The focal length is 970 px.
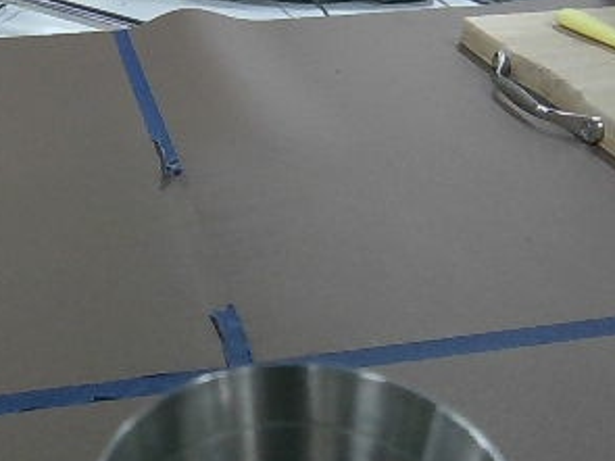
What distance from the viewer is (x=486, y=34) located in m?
0.608

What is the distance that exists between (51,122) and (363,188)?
0.179m

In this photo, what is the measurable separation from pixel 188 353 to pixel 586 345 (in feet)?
0.452

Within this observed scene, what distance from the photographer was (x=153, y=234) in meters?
0.405

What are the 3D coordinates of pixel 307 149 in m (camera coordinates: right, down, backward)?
(0.000, -0.041, -0.488)

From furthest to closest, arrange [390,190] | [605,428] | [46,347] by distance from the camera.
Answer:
[390,190]
[46,347]
[605,428]

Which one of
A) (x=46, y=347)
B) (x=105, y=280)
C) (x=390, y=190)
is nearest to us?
(x=46, y=347)

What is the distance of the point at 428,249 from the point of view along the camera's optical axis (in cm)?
40.1

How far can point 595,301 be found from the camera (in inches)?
14.63

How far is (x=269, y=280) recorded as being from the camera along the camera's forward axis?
0.376m

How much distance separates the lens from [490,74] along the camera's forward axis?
595 millimetres

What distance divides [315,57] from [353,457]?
0.437 m

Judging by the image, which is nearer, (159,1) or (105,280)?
(105,280)

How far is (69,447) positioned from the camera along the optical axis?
0.286 meters

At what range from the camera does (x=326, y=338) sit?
1.125ft

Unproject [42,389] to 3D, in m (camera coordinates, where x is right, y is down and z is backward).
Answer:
(-0.087, 0.052, -0.311)

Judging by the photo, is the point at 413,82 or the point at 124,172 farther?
the point at 413,82

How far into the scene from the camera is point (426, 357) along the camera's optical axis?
33.6 centimetres

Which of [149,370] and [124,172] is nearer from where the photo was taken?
[149,370]

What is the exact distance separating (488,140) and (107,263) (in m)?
0.218

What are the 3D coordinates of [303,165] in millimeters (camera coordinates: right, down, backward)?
(-2, -31, -470)

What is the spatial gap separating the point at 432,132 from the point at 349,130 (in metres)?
0.043

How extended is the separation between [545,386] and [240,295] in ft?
0.373
